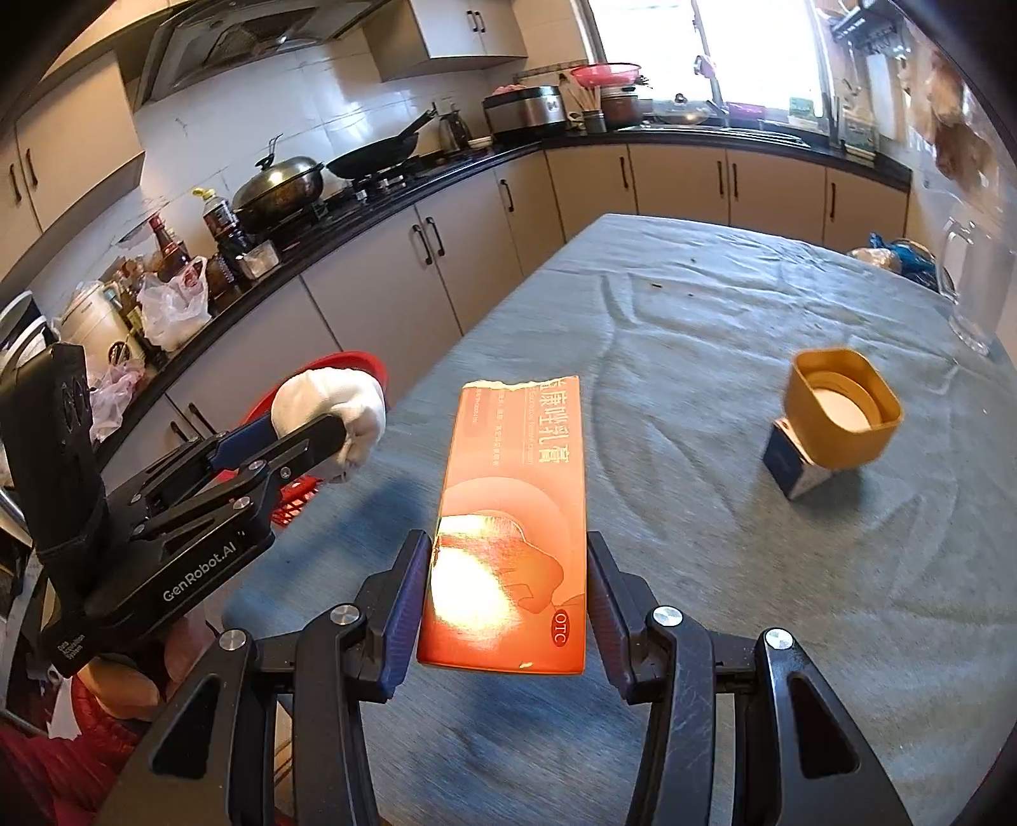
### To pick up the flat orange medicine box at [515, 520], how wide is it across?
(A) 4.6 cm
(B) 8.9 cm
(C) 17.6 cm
(A) 4.6 cm

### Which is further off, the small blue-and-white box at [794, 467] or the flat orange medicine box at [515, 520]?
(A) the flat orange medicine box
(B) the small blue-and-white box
(B) the small blue-and-white box

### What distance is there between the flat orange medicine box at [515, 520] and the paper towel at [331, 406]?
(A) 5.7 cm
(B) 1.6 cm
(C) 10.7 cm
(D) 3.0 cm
(C) 10.7 cm

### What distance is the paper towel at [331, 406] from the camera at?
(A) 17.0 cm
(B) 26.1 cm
(A) 17.0 cm

